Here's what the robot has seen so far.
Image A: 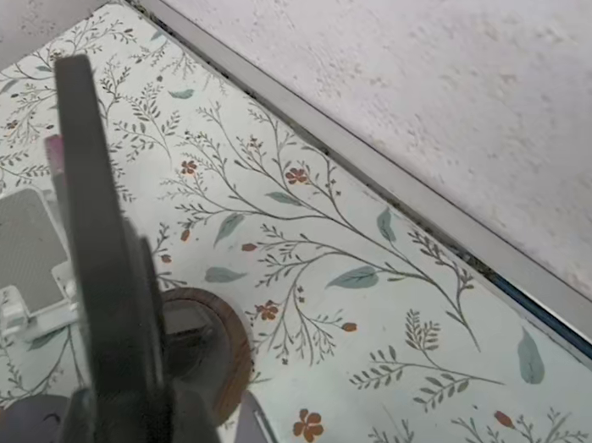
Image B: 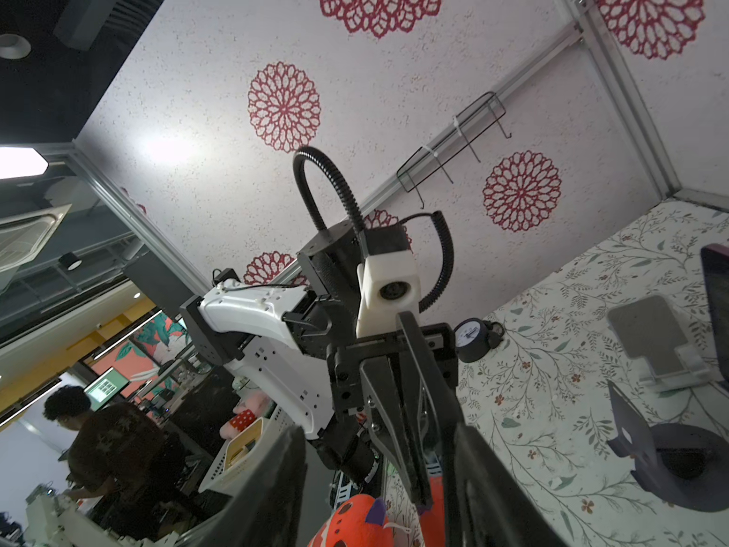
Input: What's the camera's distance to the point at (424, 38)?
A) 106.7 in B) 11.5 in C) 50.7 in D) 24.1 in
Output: D) 24.1 in
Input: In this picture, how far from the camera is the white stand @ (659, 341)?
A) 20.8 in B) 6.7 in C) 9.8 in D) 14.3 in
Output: D) 14.3 in
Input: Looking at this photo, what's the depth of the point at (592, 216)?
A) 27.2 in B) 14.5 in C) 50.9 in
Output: A) 27.2 in
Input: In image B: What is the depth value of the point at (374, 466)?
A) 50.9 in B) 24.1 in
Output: B) 24.1 in
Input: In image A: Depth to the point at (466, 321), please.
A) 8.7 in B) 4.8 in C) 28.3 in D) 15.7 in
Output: D) 15.7 in
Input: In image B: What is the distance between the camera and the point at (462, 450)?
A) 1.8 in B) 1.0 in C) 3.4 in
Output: C) 3.4 in
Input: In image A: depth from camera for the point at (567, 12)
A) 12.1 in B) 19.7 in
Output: A) 12.1 in
